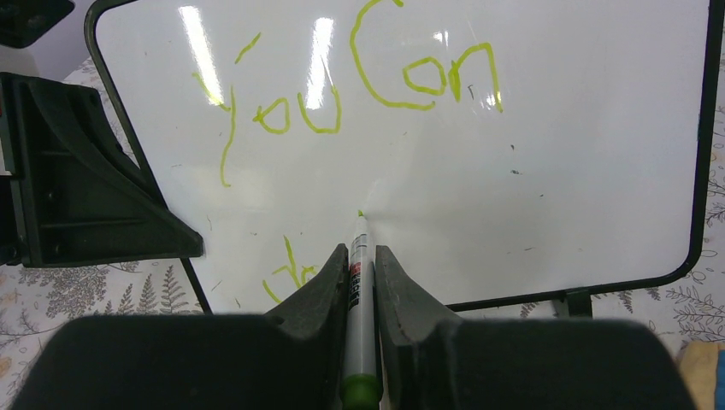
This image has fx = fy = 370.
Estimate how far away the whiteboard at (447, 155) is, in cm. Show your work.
Actual span ≈ 29.4 cm
Edge pixels: (145, 155), (696, 155)
Apparent span = 696 − 145 = 551 px
Depth = focal length × actual span / apparent span = 370 × 29.4 / 551 = 19.7 cm
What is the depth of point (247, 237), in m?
0.229
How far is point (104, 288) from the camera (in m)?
0.319
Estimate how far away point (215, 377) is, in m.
0.031
